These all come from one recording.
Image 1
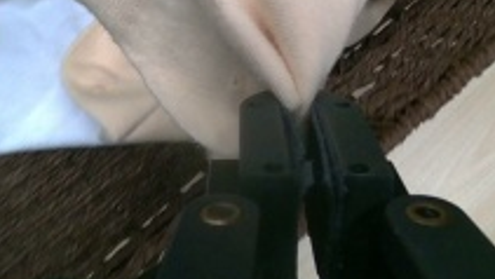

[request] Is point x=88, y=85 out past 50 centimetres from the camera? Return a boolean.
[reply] false
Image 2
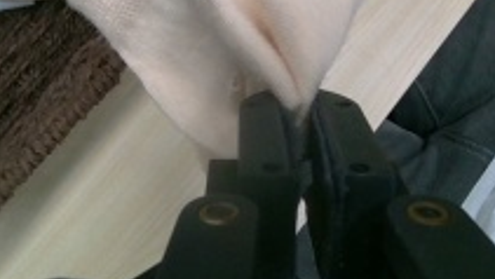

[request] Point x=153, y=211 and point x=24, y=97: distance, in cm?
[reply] ~10.7 centimetres
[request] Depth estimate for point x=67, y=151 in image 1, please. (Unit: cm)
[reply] ~26.6 centimetres
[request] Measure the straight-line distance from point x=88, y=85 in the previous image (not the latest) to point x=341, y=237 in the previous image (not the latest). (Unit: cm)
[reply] ~18.2 centimetres
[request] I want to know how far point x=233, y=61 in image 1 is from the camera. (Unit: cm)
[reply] ~12.7 centimetres
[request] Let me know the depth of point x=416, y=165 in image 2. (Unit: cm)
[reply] ~49.7 centimetres
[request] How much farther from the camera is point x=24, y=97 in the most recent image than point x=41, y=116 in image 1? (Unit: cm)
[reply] 4.5 centimetres
